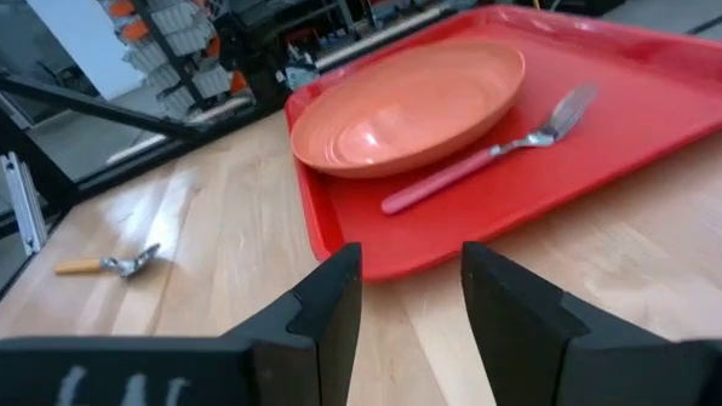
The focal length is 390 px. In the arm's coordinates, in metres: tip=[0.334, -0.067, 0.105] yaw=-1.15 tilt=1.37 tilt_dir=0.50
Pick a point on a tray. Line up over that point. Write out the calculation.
Tray: pixel (676, 80)
Going straight down, the gripper lands: below the picture
Gap right in the picture ≈ 0.213 m
Gap up in the picture ≈ 0.232 m
Picture right, in the arm's axes = (cos(yaw), sin(yaw)) = (cos(-1.15), sin(-1.15)) = (0.408, -0.913)
Picture up, in the arm's axes = (-sin(yaw), cos(yaw)) = (0.913, 0.408)
Move = gap right × picture right + gap up × picture up = 0.213 × (0.408, -0.913) + 0.232 × (0.913, 0.408) = (0.299, -0.100) m
Target = tip + move = (0.334, -0.067) + (0.299, -0.100) = (0.633, -0.167) m
Length of the move = √(0.299² + (-0.100)²) = 0.315 m
Lined up before moving (within 0.02 m)? 0.315 ≥ 0.02, so no
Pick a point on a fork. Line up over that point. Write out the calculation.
Fork: pixel (544, 137)
Going straight down, the gripper lands: below the picture
Gap right in the picture ≈ 0.098 m
Gap up in the picture ≈ 0.205 m
Picture right, in the arm's axes = (cos(yaw), sin(yaw)) = (cos(-1.15), sin(-1.15)) = (0.408, -0.913)
Picture up, in the arm's axes = (-sin(yaw), cos(yaw)) = (0.913, 0.408)
Move = gap right × picture right + gap up × picture up = 0.098 × (0.408, -0.913) + 0.205 × (0.913, 0.408) = (0.227, -0.006) m
Target = tip + move = (0.334, -0.067) + (0.227, -0.006) = (0.561, -0.073) m
Length of the move = √(0.227² + (-0.006)²) = 0.227 m
Lined up before moving (within 0.02 m)? 0.227 ≥ 0.02, so no
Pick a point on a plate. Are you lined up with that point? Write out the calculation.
Plate: pixel (410, 109)
Going straight down, the gripper lands: below the picture
Gap right in the picture ≈ -0.002 m
Gap up in the picture ≈ 0.338 m
Picture right, in the arm's axes = (cos(yaw), sin(yaw)) = (cos(-1.15), sin(-1.15)) = (0.408, -0.913)
Picture up, in the arm's axes = (-sin(yaw), cos(yaw)) = (0.913, 0.408)
Move = gap right × picture right + gap up × picture up = -0.002 × (0.408, -0.913) + 0.338 × (0.913, 0.408) = (0.308, 0.140) m
Target = tip + move = (0.334, -0.067) + (0.308, 0.140) = (0.642, 0.073) m
Length of the move = √(0.308² + 0.140²) = 0.338 m
Lined up (within 0.02 m)? 0.338 ≥ 0.02, so no
